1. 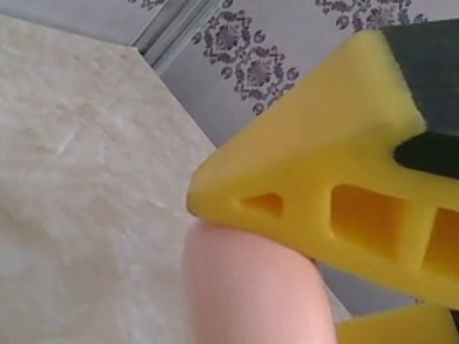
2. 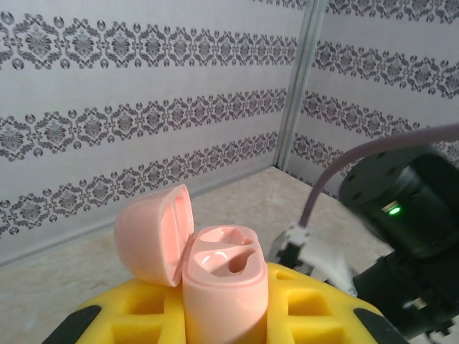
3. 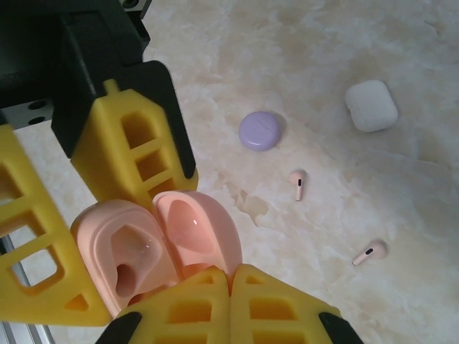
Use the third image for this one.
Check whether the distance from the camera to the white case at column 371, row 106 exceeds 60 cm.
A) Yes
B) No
B) No
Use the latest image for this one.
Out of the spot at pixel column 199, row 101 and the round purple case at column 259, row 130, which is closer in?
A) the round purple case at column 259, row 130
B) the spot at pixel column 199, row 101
A) the round purple case at column 259, row 130
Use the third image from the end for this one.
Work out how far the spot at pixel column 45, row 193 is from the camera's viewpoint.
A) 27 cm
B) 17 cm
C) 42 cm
C) 42 cm
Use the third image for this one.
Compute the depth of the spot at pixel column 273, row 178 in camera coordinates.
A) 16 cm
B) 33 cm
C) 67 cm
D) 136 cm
B) 33 cm
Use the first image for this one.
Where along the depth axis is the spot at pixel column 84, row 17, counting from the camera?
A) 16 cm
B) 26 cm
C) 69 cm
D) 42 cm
C) 69 cm
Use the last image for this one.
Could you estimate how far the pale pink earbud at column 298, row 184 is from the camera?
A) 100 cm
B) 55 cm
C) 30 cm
C) 30 cm
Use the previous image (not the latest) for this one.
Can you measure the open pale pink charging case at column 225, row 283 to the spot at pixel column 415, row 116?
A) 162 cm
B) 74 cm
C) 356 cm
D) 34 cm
B) 74 cm
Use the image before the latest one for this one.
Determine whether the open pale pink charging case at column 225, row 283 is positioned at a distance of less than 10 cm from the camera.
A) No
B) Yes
B) Yes
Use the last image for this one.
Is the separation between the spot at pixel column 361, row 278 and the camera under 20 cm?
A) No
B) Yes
A) No
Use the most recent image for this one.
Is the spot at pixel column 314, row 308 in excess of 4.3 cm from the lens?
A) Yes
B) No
A) Yes
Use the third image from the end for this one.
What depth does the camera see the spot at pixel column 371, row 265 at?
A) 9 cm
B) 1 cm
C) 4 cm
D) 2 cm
A) 9 cm
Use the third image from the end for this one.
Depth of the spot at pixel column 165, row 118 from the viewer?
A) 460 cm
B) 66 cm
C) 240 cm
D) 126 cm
B) 66 cm
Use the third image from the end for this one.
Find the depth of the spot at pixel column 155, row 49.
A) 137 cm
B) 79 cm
B) 79 cm
